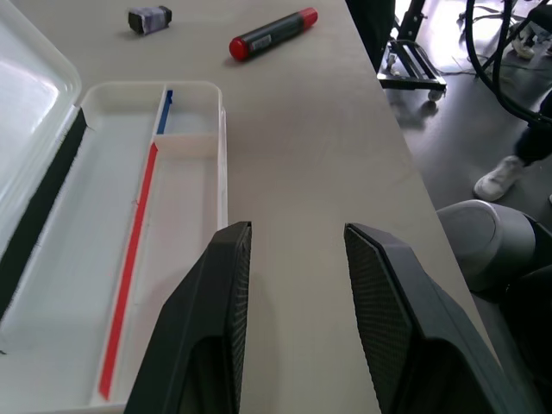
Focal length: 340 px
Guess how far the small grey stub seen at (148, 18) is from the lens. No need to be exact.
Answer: 32 centimeters
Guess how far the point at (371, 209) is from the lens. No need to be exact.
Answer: 21 centimeters
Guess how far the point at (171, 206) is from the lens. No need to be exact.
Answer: 19 centimeters
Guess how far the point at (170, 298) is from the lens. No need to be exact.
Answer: 7 centimeters
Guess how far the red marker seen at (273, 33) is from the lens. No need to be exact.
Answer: 32 centimeters
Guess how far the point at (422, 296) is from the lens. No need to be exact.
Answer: 6 centimeters
